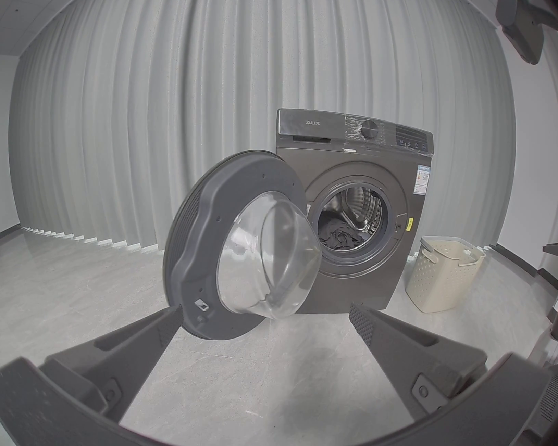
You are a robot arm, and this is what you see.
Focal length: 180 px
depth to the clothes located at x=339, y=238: 78.2 cm
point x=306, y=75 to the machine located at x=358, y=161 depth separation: 29.3 cm
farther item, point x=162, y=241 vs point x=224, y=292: point x=162, y=241
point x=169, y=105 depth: 85.7 cm
